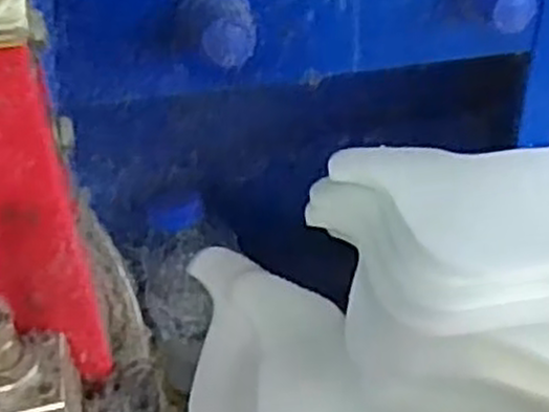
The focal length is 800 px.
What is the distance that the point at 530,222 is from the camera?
498 millimetres

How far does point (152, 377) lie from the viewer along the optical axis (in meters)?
0.315

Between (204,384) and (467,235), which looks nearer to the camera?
(467,235)

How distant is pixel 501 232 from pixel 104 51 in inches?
10.05

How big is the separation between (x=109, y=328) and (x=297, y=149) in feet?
1.139

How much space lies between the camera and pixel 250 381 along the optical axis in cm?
57.8

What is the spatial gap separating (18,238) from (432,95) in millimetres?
425

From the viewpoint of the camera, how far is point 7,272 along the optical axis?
0.905 ft

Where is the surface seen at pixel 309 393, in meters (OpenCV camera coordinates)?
(0.025, 0.132, 0.562)

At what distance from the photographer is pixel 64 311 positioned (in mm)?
293

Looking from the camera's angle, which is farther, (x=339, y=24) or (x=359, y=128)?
(x=359, y=128)

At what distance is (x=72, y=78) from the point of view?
17.42 inches

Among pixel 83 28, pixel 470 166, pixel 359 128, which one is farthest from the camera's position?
pixel 359 128

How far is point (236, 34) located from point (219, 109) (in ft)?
0.583

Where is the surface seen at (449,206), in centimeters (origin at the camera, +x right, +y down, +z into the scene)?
(11.3, 0.0, 50.6)

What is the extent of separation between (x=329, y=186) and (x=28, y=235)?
0.292 m

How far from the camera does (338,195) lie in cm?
53.5

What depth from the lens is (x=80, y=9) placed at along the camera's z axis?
421 mm

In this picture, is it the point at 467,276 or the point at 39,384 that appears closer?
the point at 39,384

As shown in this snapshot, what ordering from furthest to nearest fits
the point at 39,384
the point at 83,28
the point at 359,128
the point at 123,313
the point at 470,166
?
the point at 359,128 → the point at 470,166 → the point at 83,28 → the point at 123,313 → the point at 39,384

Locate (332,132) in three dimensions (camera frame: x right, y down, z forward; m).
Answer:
(0.047, -0.059, 0.643)

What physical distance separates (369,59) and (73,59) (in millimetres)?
168

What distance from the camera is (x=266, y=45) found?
46.4cm
